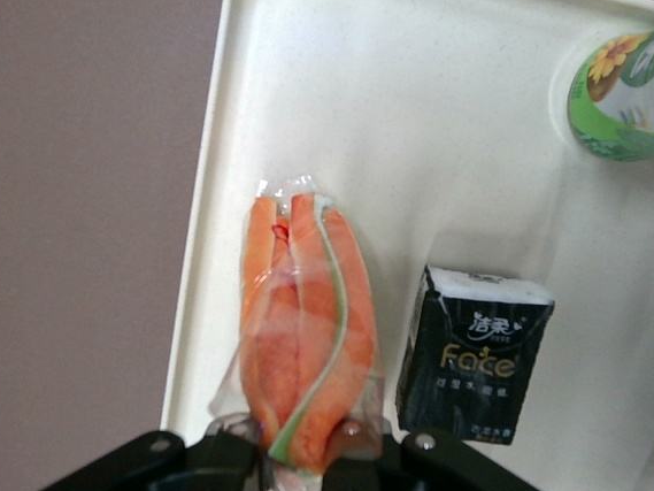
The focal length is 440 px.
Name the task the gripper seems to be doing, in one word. Grasping
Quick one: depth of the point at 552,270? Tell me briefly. Maybe 202 mm.
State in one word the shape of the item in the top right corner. Round
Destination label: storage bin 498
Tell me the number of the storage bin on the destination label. The destination label says storage bin 498.
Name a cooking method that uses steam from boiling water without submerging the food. Steaming
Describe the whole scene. A black gripper reaches in from the bottom edge, around a clear plastic bag with long orange pieces inside. The bag lies on an off-white tray along with a black packet and a round item with a green rim. A plain brownish-grey surface is visible to the left.
